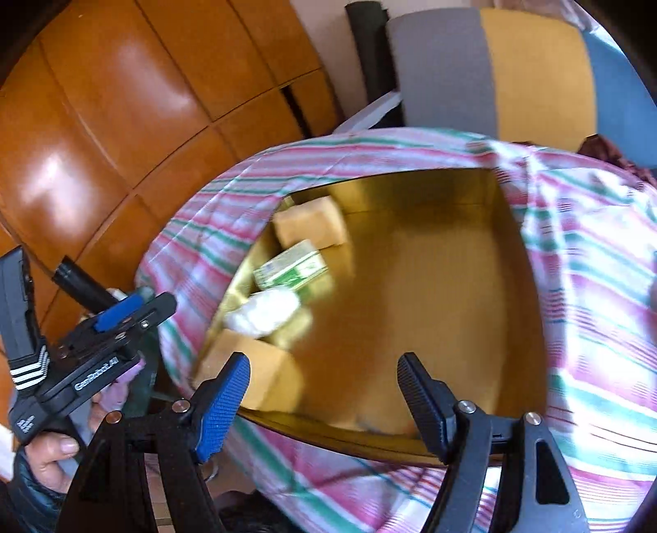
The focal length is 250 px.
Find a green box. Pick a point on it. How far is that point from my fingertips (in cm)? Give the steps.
Where the fingertips would meet: pixel (325, 355), depth: about 12.9 cm
Green box: pixel (292, 269), depth: about 26.8 cm
Forward = object depth - fingertip depth = 26.8 - 12.9 = 13.9 cm
Right of the fingertips: about -3.4 cm
Down from the fingertips: about -5.5 cm
Straight-line distance = sqrt(forward^2 + right^2 + down^2) = sqrt(13.9^2 + (-3.4)^2 + (-5.5)^2) = 15.3 cm
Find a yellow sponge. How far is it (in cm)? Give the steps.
Position in the image: (310, 228)
Edge pixels: (277, 238), (343, 217)
Size in pixels = sqrt((343 - 277)^2 + (238 - 217)^2) = 69 px
Actual size: about 8.3 cm
Depth = focal length * actual size / size in pixels = 250 * 8.3 / 69 = 30.1 cm
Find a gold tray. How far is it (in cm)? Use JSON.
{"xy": [431, 295], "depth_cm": 21.8}
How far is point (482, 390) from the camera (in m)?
0.152
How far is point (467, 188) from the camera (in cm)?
24.0
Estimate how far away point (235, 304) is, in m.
0.258
